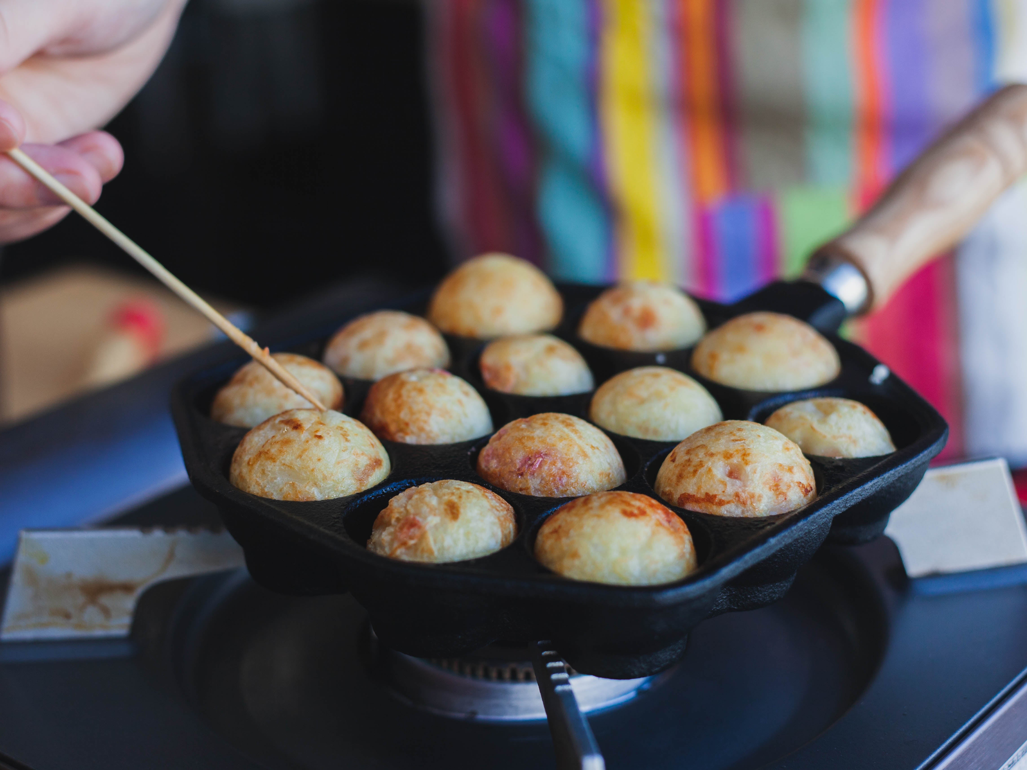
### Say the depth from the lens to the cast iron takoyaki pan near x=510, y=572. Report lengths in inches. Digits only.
13.5

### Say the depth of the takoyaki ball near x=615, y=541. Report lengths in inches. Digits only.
13.8

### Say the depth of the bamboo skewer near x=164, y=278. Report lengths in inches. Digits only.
14.8

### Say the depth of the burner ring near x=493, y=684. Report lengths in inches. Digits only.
15.5

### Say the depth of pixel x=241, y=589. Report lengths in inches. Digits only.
18.1

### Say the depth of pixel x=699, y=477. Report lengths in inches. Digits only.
14.8

